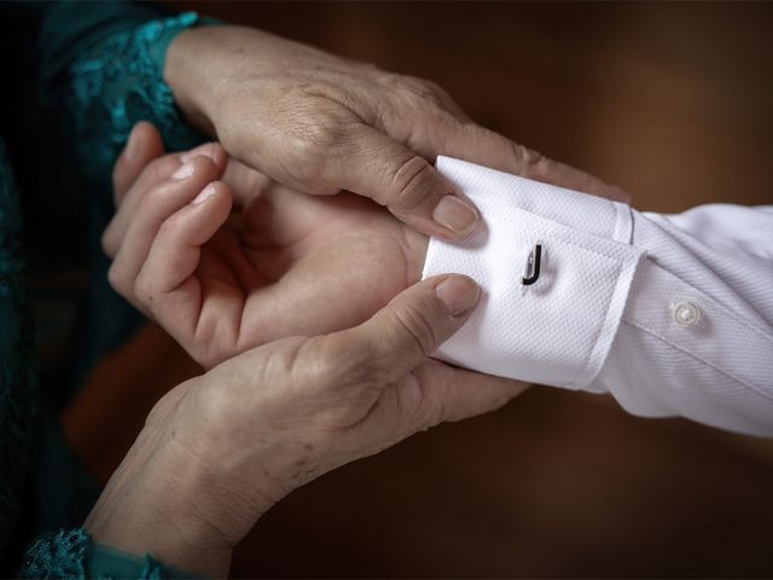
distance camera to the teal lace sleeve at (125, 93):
44.2 centimetres
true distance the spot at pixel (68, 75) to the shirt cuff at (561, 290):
23.0 centimetres
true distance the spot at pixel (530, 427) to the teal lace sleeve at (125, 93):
26.3 centimetres
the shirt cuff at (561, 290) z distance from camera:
37.3 centimetres
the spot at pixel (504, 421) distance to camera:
56.0 centimetres
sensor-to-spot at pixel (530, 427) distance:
55.8 centimetres
